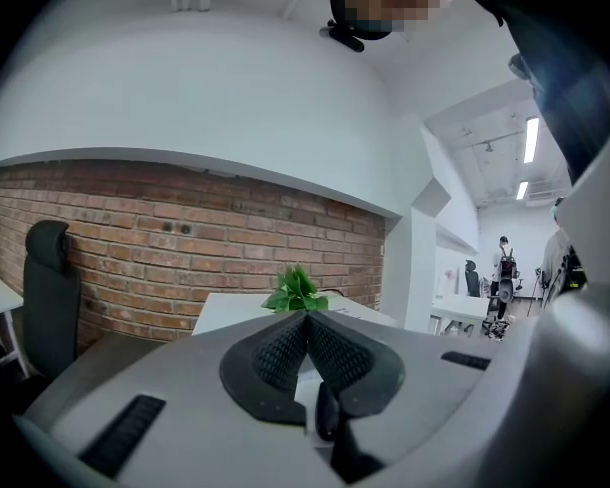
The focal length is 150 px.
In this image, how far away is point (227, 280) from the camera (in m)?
0.519

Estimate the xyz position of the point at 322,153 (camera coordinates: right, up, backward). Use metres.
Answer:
(0.073, 0.376, -0.564)

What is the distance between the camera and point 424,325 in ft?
2.836

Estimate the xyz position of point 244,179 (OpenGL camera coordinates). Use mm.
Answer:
(-244, 259, -553)

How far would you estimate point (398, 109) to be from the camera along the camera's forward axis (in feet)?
2.689

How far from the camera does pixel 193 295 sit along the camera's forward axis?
0.459m

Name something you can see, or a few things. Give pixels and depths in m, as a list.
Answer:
- plant (296, 289): 0.314 m

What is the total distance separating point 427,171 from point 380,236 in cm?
50.0

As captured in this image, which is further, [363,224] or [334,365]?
[363,224]

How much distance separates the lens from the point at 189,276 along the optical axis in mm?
457

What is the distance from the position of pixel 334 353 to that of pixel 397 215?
3.158 feet

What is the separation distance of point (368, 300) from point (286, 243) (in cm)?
63.3

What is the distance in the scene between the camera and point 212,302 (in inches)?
13.43

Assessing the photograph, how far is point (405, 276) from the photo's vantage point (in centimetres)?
79.1

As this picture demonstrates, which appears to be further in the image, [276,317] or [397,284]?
[397,284]

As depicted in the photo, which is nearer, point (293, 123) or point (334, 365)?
point (334, 365)

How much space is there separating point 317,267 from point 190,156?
0.661 metres

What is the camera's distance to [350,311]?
0.372 meters
